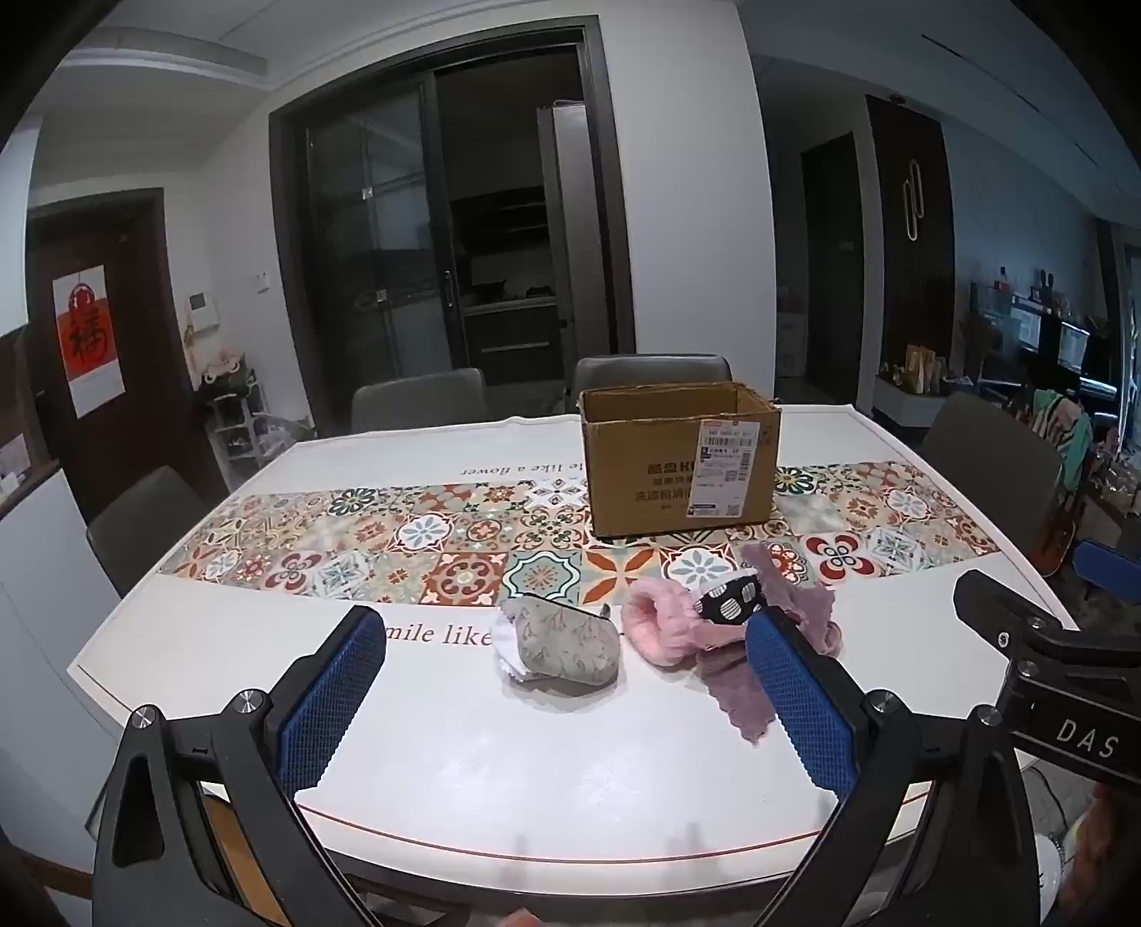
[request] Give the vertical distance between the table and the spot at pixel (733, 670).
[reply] ~16 millimetres
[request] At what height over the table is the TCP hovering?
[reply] ~227 millimetres
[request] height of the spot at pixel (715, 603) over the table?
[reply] ~56 millimetres
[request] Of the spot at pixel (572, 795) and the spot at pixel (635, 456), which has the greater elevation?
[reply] the spot at pixel (635, 456)
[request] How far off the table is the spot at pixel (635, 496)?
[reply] ~60 millimetres
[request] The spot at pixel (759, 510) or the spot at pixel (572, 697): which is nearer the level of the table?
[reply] the spot at pixel (572, 697)
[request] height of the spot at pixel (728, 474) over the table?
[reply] ~78 millimetres
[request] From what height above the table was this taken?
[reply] ~320 millimetres
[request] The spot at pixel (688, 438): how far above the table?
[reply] ~127 millimetres
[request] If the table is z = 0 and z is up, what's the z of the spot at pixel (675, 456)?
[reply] ~107 millimetres
